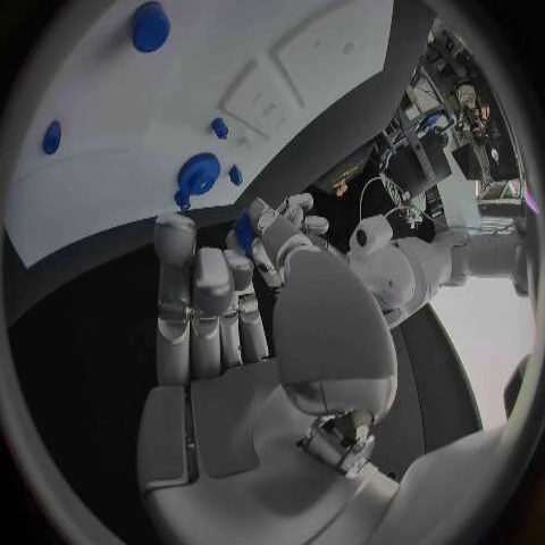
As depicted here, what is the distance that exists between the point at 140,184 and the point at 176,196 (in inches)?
2.45

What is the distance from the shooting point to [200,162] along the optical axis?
6.10 inches

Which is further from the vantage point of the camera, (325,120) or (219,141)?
(325,120)

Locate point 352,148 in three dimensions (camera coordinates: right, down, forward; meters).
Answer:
(0.316, -0.372, 0.450)

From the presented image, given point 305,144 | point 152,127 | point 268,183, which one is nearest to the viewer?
point 152,127

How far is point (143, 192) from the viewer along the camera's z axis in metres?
0.138

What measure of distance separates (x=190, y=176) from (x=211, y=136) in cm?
4.8

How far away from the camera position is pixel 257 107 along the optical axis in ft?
0.436

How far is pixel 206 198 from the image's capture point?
0.823ft

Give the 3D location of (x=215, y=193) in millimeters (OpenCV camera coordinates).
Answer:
(-97, -116, 259)

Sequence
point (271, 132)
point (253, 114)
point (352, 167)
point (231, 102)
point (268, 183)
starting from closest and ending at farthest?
point (231, 102) < point (253, 114) < point (271, 132) < point (268, 183) < point (352, 167)

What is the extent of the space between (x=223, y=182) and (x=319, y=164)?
360 millimetres

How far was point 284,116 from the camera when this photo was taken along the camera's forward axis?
17.0cm

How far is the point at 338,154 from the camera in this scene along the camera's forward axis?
452 mm

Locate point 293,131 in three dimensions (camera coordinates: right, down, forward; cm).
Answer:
(4.4, -19.3, 21.7)

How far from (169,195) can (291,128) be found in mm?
206

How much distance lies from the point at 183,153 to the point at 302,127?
7.86 inches

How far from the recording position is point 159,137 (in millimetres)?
100

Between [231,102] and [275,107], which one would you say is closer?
[231,102]

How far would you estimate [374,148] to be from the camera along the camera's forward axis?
1.025m

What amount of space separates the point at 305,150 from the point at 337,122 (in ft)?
0.305

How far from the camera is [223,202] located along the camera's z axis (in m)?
0.310

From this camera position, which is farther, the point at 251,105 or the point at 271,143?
the point at 271,143
